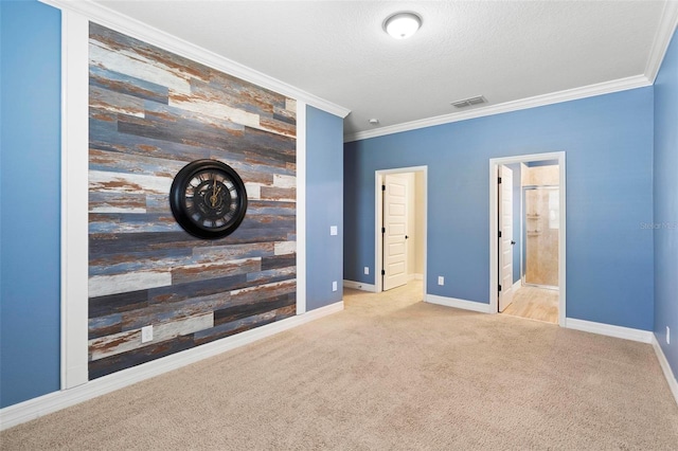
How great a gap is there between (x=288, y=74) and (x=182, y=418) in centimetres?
318

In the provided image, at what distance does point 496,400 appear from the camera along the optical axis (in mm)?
2346

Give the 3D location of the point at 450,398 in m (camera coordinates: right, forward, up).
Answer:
(0.80, 2.38, -1.25)

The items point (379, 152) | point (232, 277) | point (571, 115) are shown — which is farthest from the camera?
point (379, 152)

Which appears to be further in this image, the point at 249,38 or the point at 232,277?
the point at 232,277

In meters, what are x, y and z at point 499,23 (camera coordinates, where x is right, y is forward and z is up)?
(1.22, 2.52, 1.54)

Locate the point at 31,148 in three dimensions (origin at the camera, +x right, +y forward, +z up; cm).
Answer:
(-201, 215, 50)

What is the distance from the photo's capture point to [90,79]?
2391mm

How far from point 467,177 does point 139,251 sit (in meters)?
4.12

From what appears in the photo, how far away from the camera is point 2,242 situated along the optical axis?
204cm

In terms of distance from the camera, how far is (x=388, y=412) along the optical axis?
7.27 feet

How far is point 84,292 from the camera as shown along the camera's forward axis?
7.73 feet

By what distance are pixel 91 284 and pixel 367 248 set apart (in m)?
4.14

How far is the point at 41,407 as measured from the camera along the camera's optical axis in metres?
2.19

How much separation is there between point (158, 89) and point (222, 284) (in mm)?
1811

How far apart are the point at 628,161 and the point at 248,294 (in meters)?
4.31

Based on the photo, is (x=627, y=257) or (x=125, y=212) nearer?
(x=125, y=212)

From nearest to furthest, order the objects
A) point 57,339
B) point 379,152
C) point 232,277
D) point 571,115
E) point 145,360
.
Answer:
point 57,339
point 145,360
point 232,277
point 571,115
point 379,152

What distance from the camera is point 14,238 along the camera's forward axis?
6.84ft

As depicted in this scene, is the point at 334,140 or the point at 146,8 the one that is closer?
the point at 146,8

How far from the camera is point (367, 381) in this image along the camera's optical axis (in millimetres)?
2631

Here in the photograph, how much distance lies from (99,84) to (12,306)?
1617 mm

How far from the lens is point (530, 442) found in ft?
6.29
